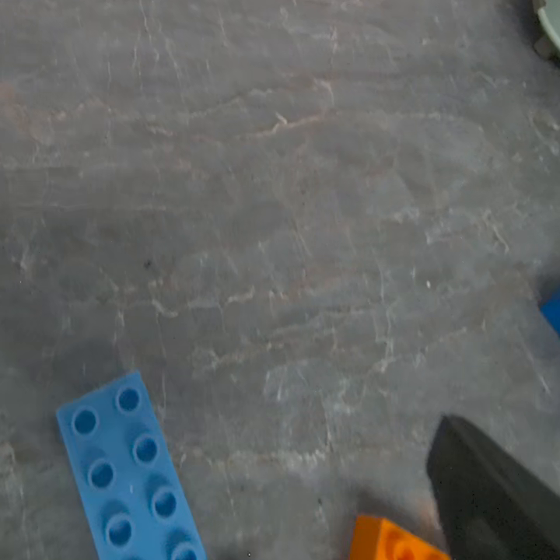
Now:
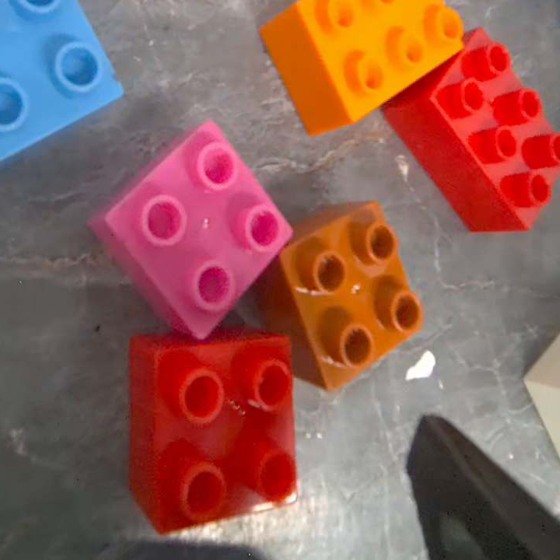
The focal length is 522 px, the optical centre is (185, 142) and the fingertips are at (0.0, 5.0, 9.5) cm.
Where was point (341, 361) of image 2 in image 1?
out of view
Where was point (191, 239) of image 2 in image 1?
out of view
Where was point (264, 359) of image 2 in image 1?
out of view
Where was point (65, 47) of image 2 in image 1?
[179, 546]
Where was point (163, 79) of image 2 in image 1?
[239, 532]
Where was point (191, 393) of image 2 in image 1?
out of view
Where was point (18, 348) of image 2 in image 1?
out of view
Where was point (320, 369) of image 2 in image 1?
out of view
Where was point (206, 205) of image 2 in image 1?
out of view
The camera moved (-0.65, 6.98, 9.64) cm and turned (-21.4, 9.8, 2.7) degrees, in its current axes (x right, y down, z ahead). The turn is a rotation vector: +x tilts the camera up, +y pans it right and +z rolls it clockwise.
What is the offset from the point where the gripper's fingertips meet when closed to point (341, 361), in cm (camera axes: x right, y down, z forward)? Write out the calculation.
Match in image 1: out of view, so can't triangulate
Estimated depth ≈ 11.4 cm
Right of the camera ≈ 3.4 cm
Down from the camera ≈ 4.5 cm
Offset = (right, down, depth) - fingertips = (3.4, 4.5, 11.4) - (0.0, 5.0, 9.5) = (3.4, -0.5, 1.9) cm
Between the fingers? no
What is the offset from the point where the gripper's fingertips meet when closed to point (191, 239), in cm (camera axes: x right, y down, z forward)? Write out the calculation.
Match in image 1: out of view, so can't triangulate
Estimated depth ≈ 11.0 cm
Right of the camera = (x - centre x) × depth / focal length = (191 - 185) × 11.0 / 522 = 0.1 cm
Down from the camera = (y - centre y) × depth / focal length = (239 - 142) × 11.0 / 522 = 2.0 cm
Offset = (right, down, depth) - fingertips = (0.1, 2.0, 11.0) - (0.0, 5.0, 9.5) = (0.1, -3.0, 1.5) cm
Between the fingers? no
